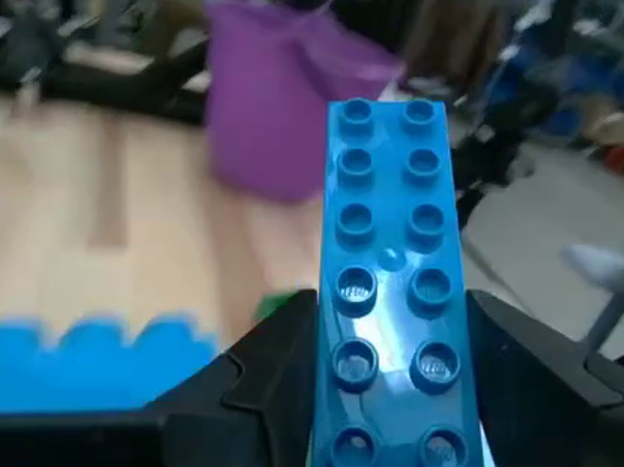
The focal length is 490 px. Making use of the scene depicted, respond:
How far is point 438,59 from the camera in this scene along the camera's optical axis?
10.102 feet

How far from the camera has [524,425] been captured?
0.07 m

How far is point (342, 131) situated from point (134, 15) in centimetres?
250.9

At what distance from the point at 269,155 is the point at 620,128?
231.59 inches

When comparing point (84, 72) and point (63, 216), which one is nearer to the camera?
point (63, 216)

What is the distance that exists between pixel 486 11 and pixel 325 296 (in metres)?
3.35

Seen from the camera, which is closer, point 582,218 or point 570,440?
point 570,440

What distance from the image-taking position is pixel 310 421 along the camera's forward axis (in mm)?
87

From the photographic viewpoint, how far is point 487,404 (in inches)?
3.33

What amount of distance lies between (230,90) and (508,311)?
32.1 cm

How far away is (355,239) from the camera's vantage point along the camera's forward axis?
10.8cm

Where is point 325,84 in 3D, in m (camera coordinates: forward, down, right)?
(0.336, -0.103, 0.010)

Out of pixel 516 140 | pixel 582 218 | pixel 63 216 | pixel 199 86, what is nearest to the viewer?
pixel 63 216

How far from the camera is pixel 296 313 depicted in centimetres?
9.2

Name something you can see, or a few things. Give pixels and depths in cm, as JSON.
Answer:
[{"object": "studded long blue brick", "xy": [390, 317], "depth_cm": 9.9}]

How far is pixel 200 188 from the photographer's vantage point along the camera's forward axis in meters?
0.41

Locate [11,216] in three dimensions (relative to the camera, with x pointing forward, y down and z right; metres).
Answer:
(0.303, -0.010, -0.179)

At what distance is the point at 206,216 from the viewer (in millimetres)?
372
